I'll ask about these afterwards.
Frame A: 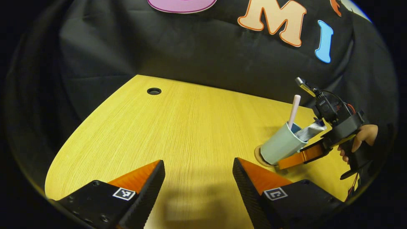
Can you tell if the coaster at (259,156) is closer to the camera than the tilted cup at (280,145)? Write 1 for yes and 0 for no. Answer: 0
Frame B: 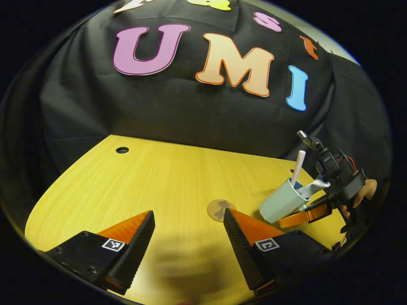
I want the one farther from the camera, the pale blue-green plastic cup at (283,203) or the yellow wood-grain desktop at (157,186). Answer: The farther one is the yellow wood-grain desktop.
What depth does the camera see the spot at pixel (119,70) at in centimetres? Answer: Looks like 37.1 centimetres.
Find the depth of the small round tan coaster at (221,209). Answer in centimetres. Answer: Close to 34.1 centimetres.
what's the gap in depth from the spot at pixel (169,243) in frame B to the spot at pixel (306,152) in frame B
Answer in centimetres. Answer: Approximately 61.0 centimetres.
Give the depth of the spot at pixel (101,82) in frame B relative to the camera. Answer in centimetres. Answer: The camera is 37.9 centimetres from the spot at pixel (101,82) in frame B.
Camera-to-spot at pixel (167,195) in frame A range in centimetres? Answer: Looks like 19.6 centimetres.
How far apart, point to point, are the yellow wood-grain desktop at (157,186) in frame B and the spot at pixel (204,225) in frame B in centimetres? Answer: Straight line: 18.1 centimetres.
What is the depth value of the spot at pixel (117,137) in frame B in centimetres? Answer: Around 56.2 centimetres.
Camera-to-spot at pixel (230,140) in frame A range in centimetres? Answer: 35.5 centimetres.
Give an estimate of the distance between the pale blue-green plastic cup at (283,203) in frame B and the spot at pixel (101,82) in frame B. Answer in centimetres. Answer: About 76.9 centimetres, straight-line.
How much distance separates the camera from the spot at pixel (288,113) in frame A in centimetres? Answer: Maybe 58.8 centimetres.
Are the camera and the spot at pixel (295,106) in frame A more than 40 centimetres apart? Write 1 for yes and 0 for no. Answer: 0
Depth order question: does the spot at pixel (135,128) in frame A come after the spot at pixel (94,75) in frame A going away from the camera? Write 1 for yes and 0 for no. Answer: 0
